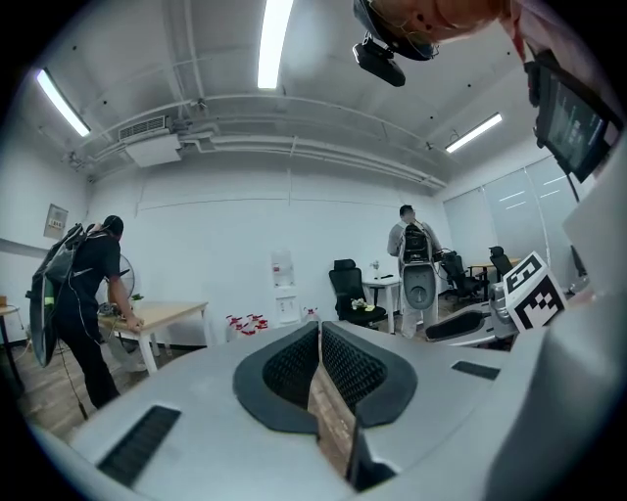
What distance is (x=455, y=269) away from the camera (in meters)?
1.923

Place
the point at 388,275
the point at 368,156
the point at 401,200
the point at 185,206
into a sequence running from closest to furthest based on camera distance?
1. the point at 185,206
2. the point at 368,156
3. the point at 388,275
4. the point at 401,200

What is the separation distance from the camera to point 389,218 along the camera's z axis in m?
2.708

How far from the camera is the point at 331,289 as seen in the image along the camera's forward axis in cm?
211.0

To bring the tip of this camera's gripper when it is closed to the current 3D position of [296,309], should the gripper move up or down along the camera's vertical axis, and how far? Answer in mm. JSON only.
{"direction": "down", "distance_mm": 675}

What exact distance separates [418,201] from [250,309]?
4184mm

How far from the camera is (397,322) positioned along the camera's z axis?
6.878 ft

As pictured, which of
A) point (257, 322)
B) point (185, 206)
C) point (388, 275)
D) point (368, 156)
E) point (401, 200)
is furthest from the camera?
point (401, 200)

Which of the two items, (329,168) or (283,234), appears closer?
(283,234)

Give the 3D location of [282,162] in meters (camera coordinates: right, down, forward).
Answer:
(-0.586, -1.472, 2.268)

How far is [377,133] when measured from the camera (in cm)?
239.0

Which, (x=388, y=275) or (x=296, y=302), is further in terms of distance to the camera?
(x=388, y=275)

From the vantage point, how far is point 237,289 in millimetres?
1744

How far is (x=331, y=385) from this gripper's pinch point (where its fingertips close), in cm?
142.8

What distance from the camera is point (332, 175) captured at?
2.511 m

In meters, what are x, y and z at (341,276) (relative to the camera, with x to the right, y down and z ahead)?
(0.348, 0.389, 2.098)

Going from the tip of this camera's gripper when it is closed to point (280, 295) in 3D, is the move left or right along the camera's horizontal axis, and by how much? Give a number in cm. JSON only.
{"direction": "left", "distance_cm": 43.8}

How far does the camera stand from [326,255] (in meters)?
2.178

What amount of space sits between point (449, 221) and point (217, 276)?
4995 mm

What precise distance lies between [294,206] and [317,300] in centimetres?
142.6

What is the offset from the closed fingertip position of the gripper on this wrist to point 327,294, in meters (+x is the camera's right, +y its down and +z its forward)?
(0.143, 0.591, 1.972)

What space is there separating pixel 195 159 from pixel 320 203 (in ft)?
7.464

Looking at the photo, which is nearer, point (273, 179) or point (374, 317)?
point (374, 317)

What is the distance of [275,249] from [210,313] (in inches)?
48.35

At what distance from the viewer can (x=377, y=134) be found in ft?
7.845

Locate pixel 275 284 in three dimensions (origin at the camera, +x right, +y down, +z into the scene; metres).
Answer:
(-0.514, 0.432, 1.775)

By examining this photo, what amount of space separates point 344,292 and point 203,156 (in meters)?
3.153
